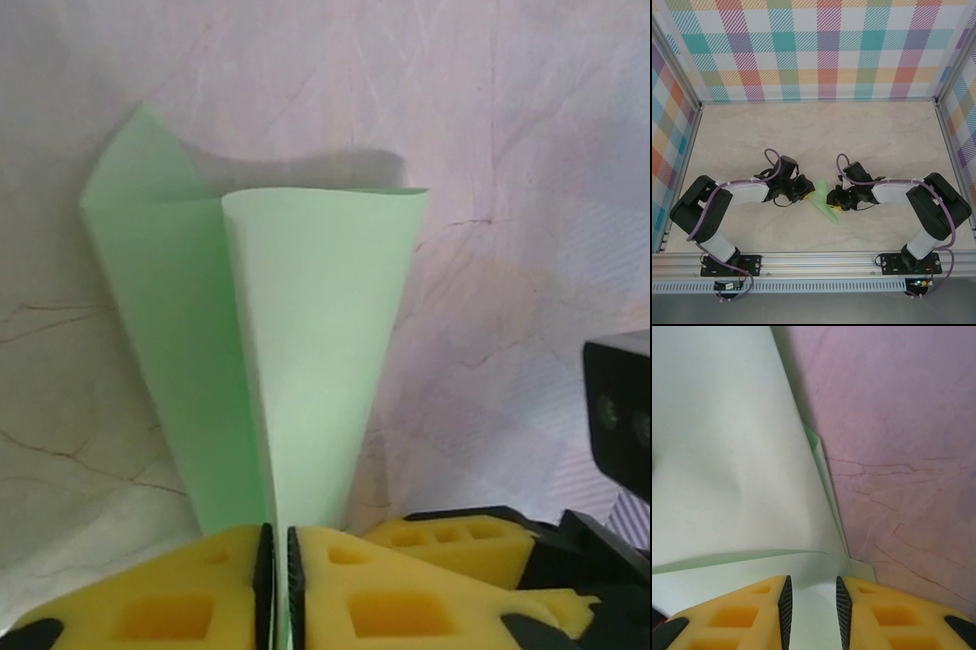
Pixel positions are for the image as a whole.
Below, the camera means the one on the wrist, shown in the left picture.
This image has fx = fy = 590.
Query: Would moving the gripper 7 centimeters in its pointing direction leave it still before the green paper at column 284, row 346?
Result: no
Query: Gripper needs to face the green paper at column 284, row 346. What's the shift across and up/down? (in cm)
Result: 0.1 right, then 1.7 up
